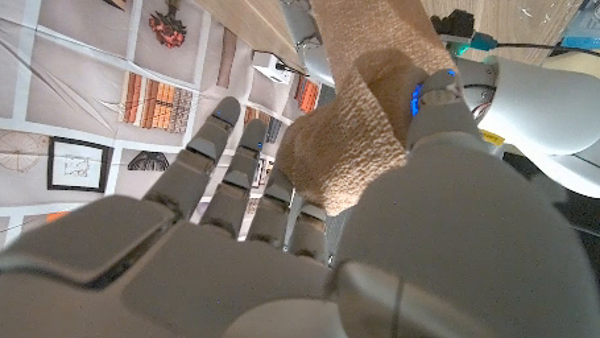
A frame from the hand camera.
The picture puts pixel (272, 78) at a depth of 1020 millimeters.
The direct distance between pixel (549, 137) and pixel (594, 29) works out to 1600 millimeters.
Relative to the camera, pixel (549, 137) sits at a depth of 276 millimeters.
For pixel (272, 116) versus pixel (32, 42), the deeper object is pixel (272, 116).
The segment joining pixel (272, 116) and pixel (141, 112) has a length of 507 millimeters.
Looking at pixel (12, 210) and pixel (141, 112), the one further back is pixel (141, 112).
